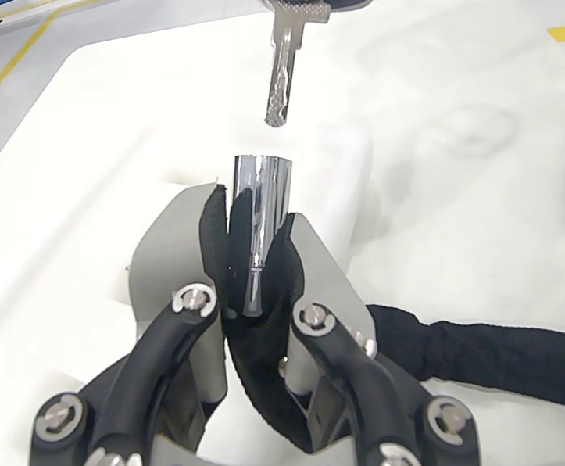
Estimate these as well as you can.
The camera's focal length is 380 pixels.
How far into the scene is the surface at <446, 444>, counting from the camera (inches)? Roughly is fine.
3in
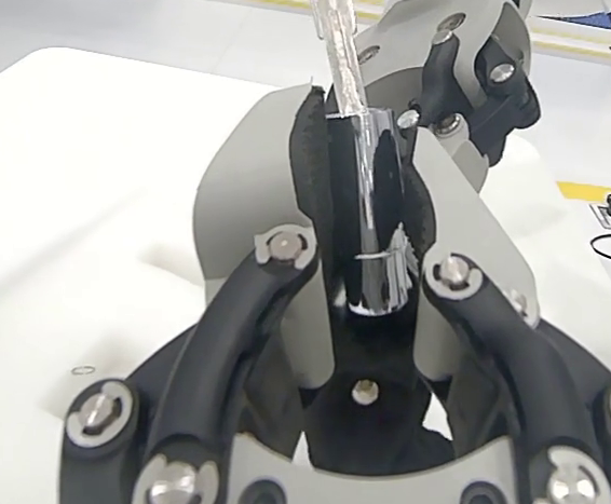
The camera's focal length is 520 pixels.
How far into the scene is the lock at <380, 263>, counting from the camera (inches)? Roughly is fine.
4in
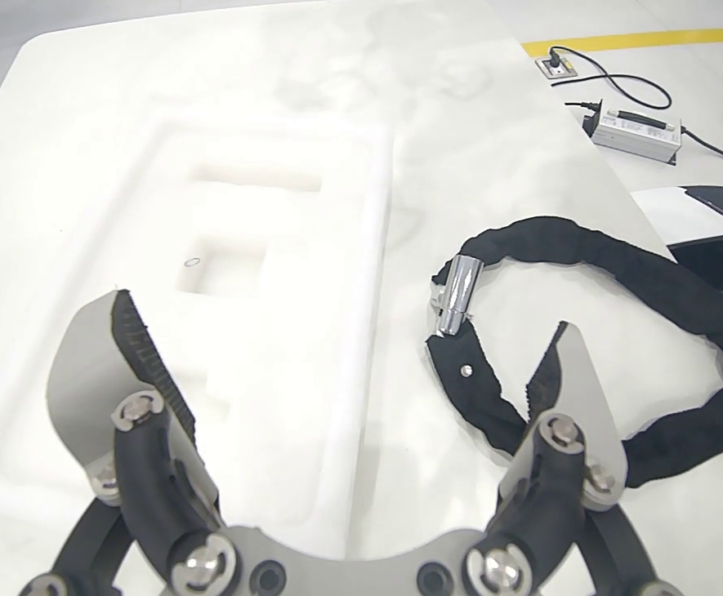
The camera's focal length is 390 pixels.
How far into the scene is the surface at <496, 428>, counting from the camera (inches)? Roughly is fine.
9in
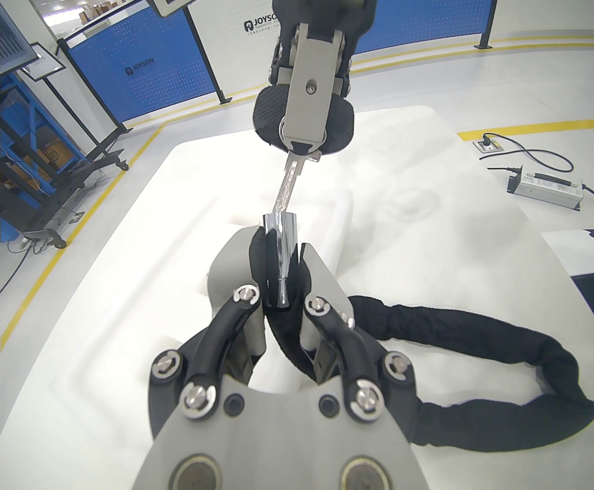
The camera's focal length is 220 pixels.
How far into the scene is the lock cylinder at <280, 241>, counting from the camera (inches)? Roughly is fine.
5in
